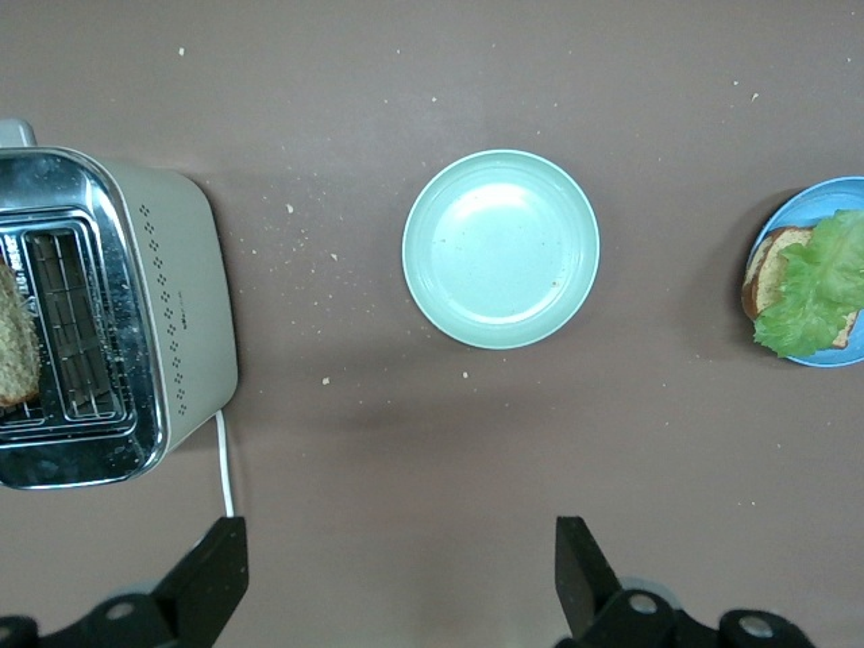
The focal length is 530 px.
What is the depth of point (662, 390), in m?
0.581
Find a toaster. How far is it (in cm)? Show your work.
Pixel: (162, 311)
Opposite edges: (119, 164), (119, 481)
Span in pixels = 481 - 164 = 317 px
Physical span ≈ 23.7 cm
Distance = focal length × physical span / span in pixels = 530 × 23.7 / 317 = 39.6 cm
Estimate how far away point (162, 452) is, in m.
0.397
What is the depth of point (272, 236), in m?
0.537
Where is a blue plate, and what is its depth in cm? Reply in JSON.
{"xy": [816, 359], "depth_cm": 55.8}
